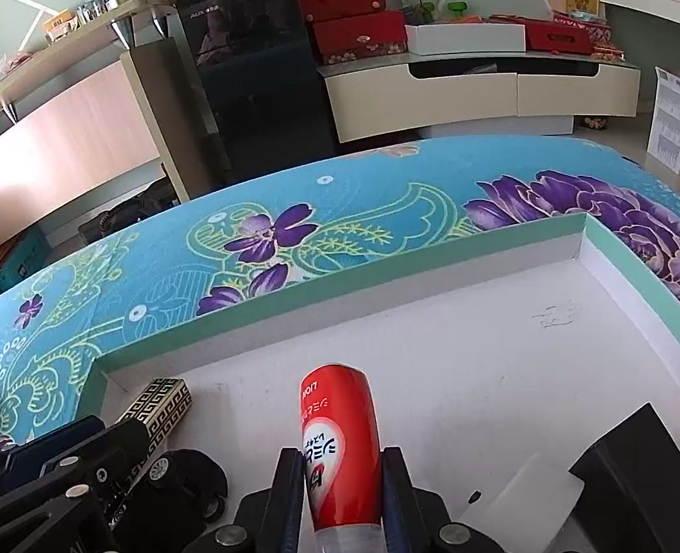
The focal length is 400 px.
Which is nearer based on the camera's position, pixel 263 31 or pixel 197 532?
pixel 197 532

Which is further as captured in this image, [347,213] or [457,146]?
[457,146]

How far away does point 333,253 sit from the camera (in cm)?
25.3

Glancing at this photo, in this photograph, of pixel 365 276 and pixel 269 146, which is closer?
pixel 365 276

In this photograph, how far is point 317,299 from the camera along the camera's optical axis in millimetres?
197

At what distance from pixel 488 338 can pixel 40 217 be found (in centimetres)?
167.2

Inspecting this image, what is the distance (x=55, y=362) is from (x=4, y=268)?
1440 millimetres

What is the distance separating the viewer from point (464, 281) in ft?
0.672

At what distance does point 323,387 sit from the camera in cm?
11.8

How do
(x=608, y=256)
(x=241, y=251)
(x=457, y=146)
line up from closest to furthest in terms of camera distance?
1. (x=608, y=256)
2. (x=241, y=251)
3. (x=457, y=146)

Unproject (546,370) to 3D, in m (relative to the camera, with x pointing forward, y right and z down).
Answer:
(0.158, 0.093, 0.039)

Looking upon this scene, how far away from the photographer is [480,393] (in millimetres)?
158

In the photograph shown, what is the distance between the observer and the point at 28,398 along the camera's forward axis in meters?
0.217

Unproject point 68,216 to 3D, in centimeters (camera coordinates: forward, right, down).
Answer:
(144.8, -117.0, -32.3)

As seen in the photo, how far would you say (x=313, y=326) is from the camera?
0.203 meters

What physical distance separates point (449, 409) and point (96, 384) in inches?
7.13

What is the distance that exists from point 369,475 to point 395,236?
6.94 inches

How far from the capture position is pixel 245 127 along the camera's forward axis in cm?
112.1

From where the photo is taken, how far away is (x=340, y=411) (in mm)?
110

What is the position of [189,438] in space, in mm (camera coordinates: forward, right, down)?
(169, -73, 75)

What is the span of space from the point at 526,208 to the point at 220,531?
25.8 centimetres

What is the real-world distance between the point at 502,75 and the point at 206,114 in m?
1.036

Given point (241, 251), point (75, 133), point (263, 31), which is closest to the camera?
point (241, 251)
